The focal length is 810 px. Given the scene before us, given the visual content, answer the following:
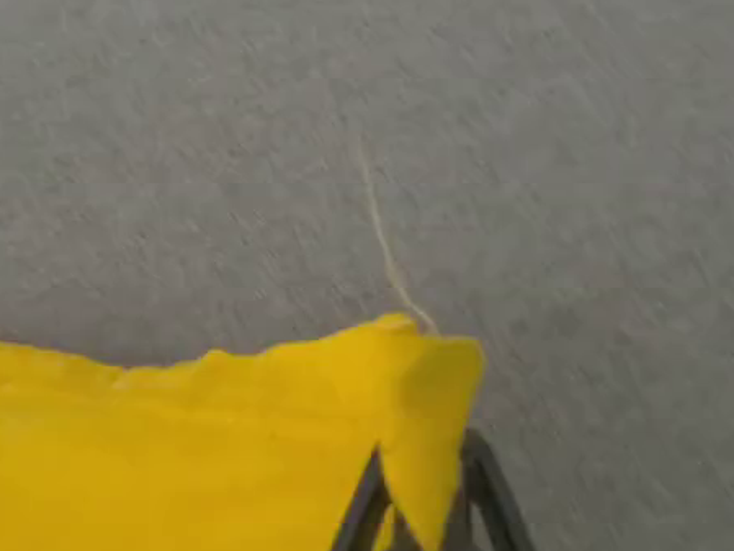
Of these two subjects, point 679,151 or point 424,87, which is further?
point 424,87

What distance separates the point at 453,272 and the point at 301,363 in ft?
0.15

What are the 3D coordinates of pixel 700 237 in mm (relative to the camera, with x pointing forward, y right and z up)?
(197, 83, 10)

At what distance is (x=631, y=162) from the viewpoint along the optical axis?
0.21 metres

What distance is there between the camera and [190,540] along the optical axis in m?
0.17

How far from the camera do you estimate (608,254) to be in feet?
0.65

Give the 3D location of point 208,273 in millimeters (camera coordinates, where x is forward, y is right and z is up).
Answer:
(210, -40, 0)

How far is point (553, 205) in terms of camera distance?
8.13 inches

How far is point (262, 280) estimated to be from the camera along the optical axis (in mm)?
206

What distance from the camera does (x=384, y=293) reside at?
0.20 metres

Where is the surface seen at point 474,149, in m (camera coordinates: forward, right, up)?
(0.219, 0.029, 0.034)

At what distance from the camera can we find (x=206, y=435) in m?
0.18

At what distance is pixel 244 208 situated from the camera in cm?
21.9

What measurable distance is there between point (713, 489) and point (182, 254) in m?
0.14

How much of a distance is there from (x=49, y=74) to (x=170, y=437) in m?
0.14

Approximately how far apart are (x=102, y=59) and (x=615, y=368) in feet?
0.60

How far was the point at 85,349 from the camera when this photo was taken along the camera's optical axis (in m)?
0.20

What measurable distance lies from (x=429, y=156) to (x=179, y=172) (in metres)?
0.07

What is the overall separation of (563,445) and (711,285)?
5.6cm
